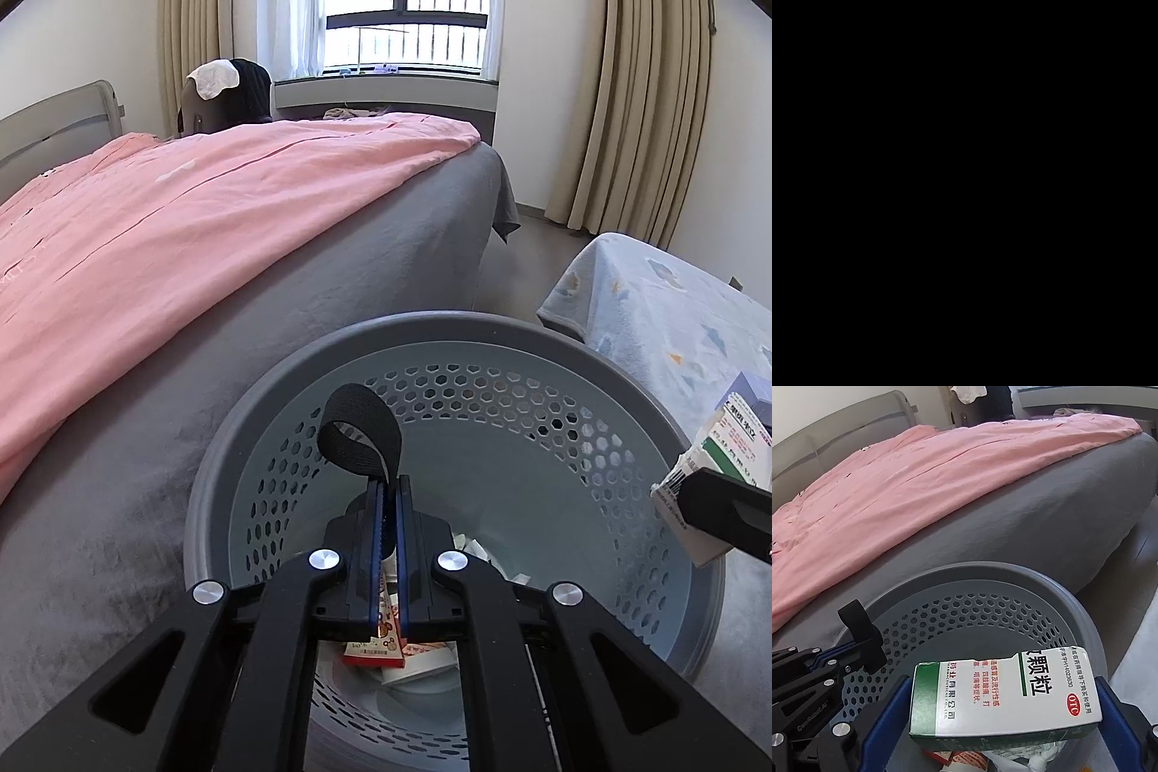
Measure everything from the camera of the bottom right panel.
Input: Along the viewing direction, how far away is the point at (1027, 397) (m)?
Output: 2.015 m
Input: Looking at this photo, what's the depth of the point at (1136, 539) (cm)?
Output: 97.4 cm
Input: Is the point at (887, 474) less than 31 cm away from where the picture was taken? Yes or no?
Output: No
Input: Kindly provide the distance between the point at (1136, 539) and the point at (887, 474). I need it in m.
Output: 1.063 m
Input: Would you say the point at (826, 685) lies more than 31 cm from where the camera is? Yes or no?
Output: No
